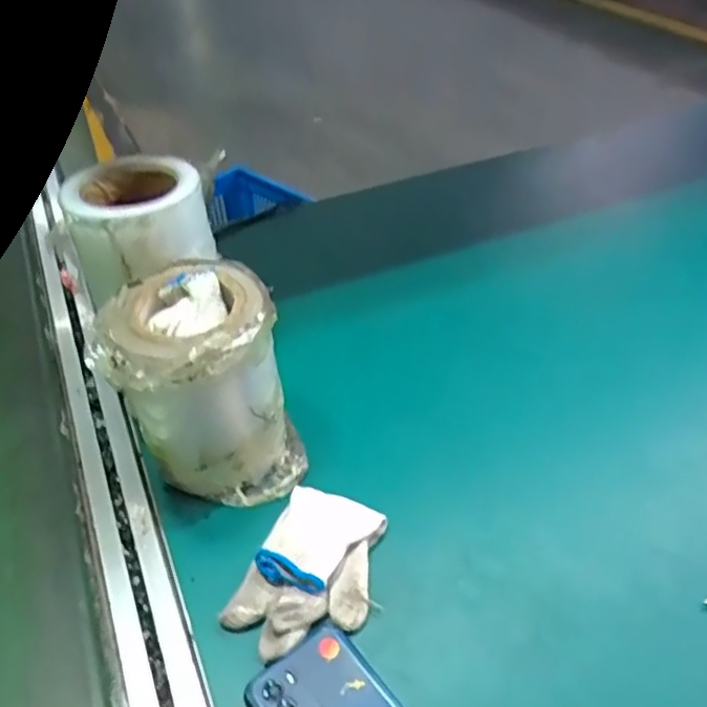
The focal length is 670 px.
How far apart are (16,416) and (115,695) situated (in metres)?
0.27

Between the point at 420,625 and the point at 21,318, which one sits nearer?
the point at 420,625

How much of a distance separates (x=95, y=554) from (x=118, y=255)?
22.7 centimetres

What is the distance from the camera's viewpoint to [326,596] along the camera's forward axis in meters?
0.47

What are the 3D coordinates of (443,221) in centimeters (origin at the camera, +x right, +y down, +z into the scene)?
(14.3, -21.0, 106.7)

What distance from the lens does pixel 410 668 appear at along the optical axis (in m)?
0.45

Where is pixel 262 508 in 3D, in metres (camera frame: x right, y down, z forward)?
(-0.074, 0.126, 0.544)

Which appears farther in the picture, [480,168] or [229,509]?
[480,168]

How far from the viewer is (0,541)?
0.48 m

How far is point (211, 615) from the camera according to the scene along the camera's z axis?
484 mm

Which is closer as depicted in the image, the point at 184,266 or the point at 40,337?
the point at 184,266

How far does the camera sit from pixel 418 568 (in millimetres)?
501

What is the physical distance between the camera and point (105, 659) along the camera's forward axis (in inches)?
16.44

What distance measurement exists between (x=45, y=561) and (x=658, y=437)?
98.4cm

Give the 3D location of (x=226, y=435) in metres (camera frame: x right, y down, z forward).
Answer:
(-0.099, 0.064, 0.519)

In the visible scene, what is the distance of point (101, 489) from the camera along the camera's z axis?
51.8 cm

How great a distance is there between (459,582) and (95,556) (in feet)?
0.86

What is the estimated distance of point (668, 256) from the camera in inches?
35.07

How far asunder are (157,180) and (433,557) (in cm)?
39.2

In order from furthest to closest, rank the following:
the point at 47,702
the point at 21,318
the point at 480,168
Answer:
1. the point at 480,168
2. the point at 21,318
3. the point at 47,702

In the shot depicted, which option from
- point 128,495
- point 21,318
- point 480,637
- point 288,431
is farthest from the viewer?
point 21,318

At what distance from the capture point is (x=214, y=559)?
0.52m

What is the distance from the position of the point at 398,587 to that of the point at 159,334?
0.25m
